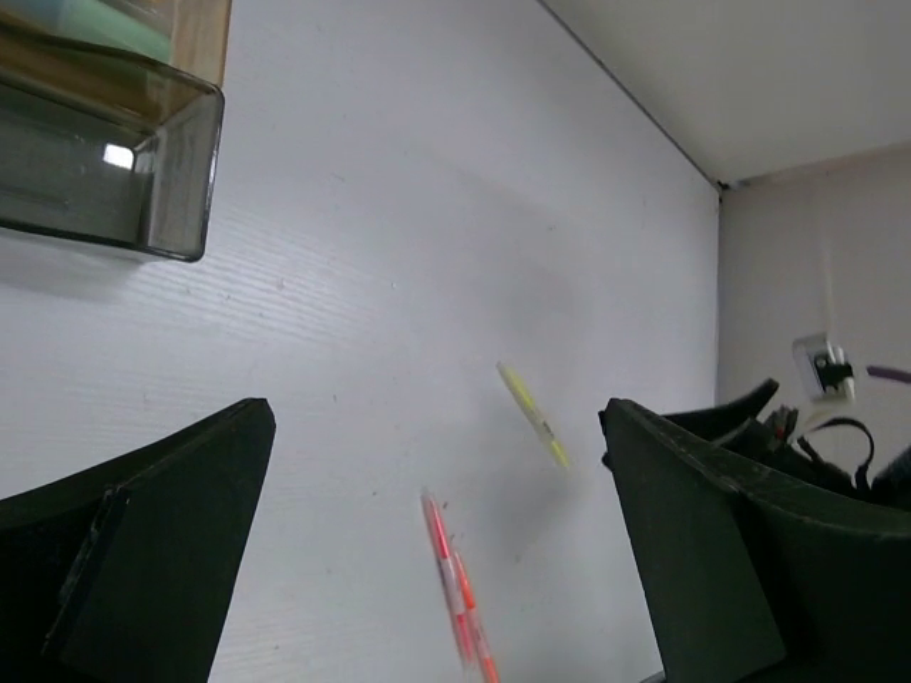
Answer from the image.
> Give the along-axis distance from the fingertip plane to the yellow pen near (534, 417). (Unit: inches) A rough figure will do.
Roughly 8 in
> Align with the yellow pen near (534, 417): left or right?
Right
